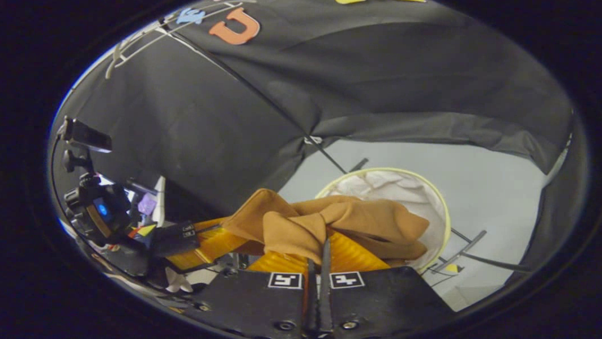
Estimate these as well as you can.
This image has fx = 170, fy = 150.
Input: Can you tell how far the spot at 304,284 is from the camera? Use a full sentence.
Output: The spot at 304,284 is at a depth of 2.5 inches.
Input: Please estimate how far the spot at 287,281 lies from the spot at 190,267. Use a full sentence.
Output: The real-world distance between the spot at 287,281 and the spot at 190,267 is approximately 14.5 inches.
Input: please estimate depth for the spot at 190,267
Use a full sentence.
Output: From the look of it, the spot at 190,267 is 9.9 inches from the camera.
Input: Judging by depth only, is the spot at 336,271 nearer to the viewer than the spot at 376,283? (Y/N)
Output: N
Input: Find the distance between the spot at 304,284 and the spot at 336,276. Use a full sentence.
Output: Measured in 3D, the distance from the spot at 304,284 to the spot at 336,276 is 0.6 inches.
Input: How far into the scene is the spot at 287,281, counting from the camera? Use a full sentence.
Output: In camera coordinates, the spot at 287,281 has a depth of 2.5 inches.
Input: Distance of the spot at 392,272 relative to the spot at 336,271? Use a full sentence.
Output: The distance of the spot at 336,271 from the spot at 392,272 is about 1.3 inches.
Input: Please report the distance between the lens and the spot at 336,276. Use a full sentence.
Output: The distance from the camera to the spot at 336,276 comes out to 2.6 inches.
